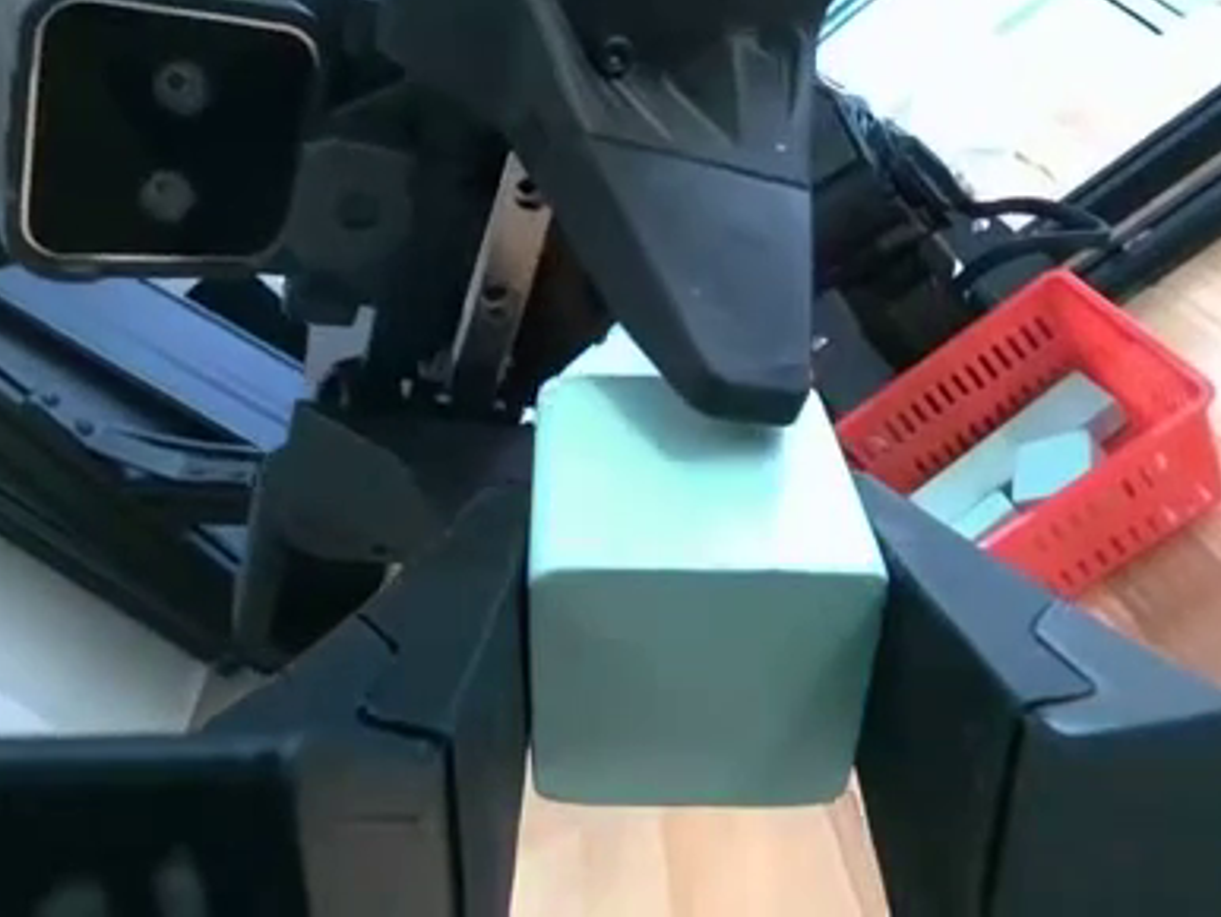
(1) the block @ (x=706, y=570) how wide
Tell me briefly.
Solution: The block @ (x=706, y=570) has a width of 28mm.
